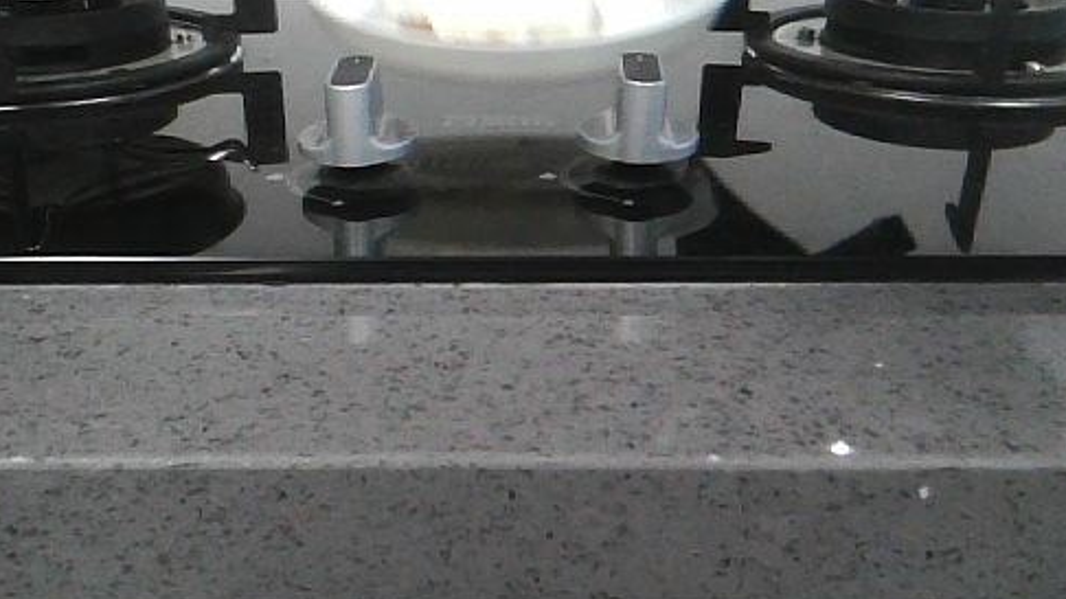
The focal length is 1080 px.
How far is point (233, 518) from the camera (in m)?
0.238
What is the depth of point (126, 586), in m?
0.246
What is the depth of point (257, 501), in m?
0.236
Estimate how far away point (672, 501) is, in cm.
23.4
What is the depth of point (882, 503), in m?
0.234
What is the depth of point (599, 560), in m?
0.240
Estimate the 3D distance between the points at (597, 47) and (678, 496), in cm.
20.1
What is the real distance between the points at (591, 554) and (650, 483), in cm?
2.2
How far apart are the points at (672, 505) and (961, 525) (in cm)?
6.4
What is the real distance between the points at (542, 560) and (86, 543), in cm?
10.2
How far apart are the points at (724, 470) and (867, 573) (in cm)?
4.3
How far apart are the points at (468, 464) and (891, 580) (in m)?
0.099
